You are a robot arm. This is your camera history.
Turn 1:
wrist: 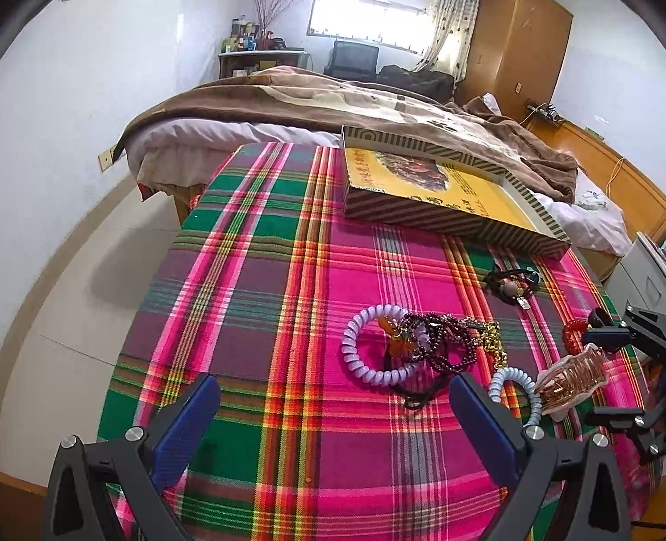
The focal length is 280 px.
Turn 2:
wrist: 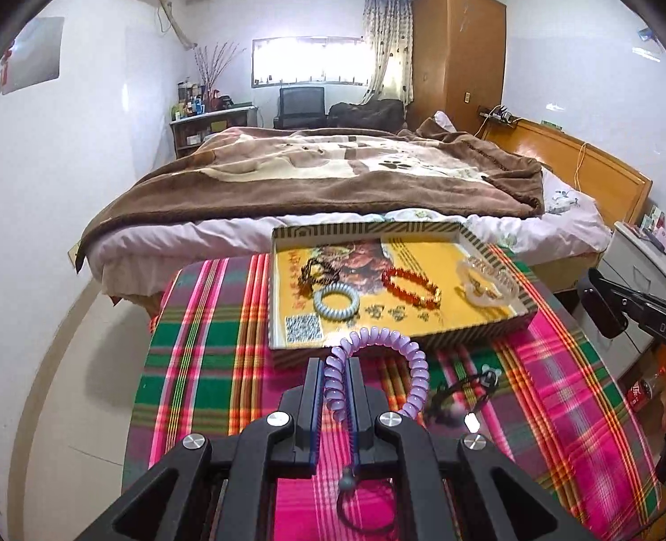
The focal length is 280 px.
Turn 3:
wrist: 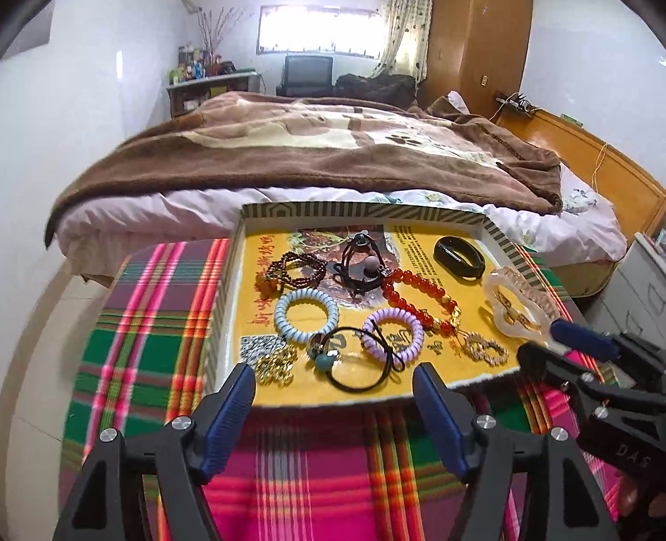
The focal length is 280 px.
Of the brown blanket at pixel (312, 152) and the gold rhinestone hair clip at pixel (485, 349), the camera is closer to the gold rhinestone hair clip.
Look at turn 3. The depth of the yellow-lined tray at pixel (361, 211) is 0.329 m.
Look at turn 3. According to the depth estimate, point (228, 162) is 0.588 m from the camera.
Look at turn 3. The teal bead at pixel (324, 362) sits 0.188 m from the camera.
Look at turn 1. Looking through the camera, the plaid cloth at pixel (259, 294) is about 0.188 m away.
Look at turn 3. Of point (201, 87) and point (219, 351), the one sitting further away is point (201, 87).
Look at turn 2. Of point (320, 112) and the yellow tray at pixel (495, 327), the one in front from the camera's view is the yellow tray at pixel (495, 327).
